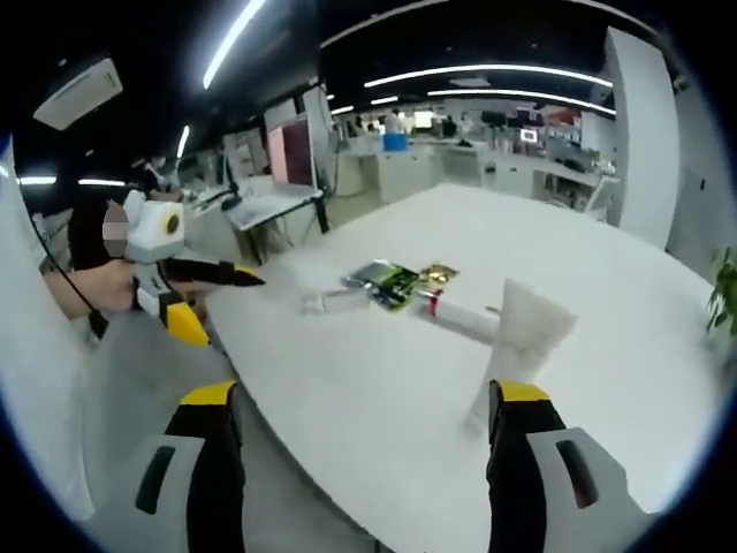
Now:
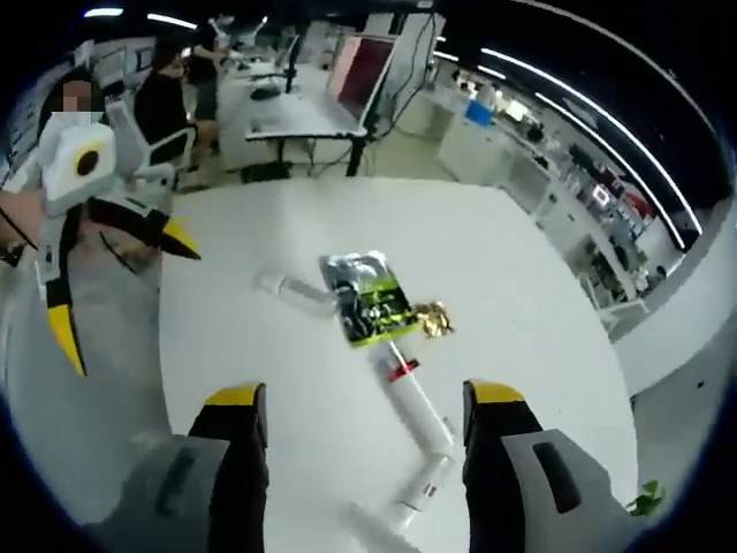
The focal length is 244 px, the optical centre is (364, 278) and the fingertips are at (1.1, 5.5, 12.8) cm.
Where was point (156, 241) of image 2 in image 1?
[228, 280]
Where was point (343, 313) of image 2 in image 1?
[376, 297]
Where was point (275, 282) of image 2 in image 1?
[317, 300]
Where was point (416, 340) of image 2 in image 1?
[434, 286]
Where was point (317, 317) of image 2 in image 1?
[358, 309]
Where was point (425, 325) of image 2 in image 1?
[435, 278]
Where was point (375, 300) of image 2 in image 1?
[393, 281]
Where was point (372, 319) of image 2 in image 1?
[397, 292]
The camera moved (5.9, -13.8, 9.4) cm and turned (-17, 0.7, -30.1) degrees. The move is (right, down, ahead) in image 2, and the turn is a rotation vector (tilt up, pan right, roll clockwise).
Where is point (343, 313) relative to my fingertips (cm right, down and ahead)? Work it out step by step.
Match in image 1: (376, 297)
Lens distortion: small
Corrected for the turn = (376, 297) rotated by (17, -0.7, 30.1) degrees = (381, 230)
Parallax in y = 230 − 313 = -83 px
Pixels from centre = 230 − 278 = -48 px
Depth = (focal length × move down − pixels from centre × move ahead) ÷ parallax = (244 × (-13.8) − (-48) × 9.4) ÷ (-83) = (-3367.2 − (-451.2)) ÷ (-83) = -2916 ÷ (-83) = 35.1 cm
Right of the camera ≈ -3.0 cm
Down from the camera ≈ 5.2 cm
From the fingertips = (right, down, depth) − fingertips = (-3.0, 5.2, 35.1) − (1.1, 5.5, 12.8) = (-4.1, -0.3, 22.3) cm
If I closed now, would that point be between the fingertips? no
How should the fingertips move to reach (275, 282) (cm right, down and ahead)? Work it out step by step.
Match in image 1: (317, 300)
Lens distortion: small
Corrected for the turn = (317, 300) rotated by (17, -0.7, 30.1) degrees = (327, 201)
Parallax in y = 201 − 282 = -81 px
Pixels from centre = 201 − 278 = -77 px
Depth = (focal length × move down − pixels from centre × move ahead) ÷ parallax = (244 × (-13.8) − (-77) × 9.4) ÷ (-81) = (-3367.2 − (-723.8)) ÷ (-81) = -2643.4 ÷ (-81) = 32.6 cm
Right of the camera ≈ -12.5 cm
Down from the camera ≈ 0.7 cm
From the fingertips = (right, down, depth) − fingertips = (-12.5, 0.7, 32.6) − (1.1, 5.5, 12.8) = (-13.6, -4.8, 19.8) cm
If I closed now, would that point be between the fingertips? no
